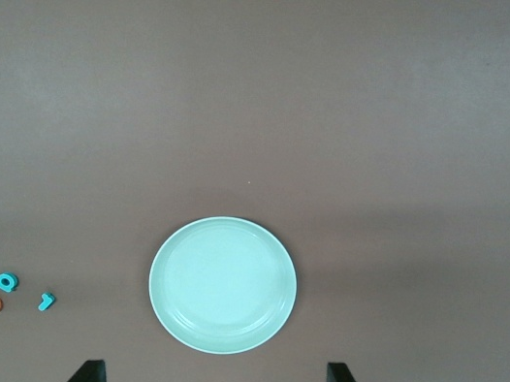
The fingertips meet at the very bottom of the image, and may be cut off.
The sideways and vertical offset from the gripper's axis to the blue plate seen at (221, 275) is 18 mm left and 39 mm down.
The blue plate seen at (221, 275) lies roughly 359 mm from the fingertips.
